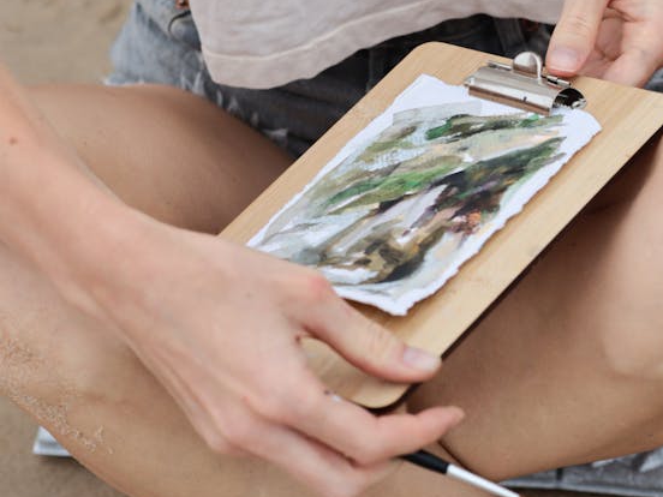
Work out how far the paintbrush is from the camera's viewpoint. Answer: Roughly 1.24 m.
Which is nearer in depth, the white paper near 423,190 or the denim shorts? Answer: The white paper is closer.
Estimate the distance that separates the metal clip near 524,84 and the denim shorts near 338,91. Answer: About 0.20 m.
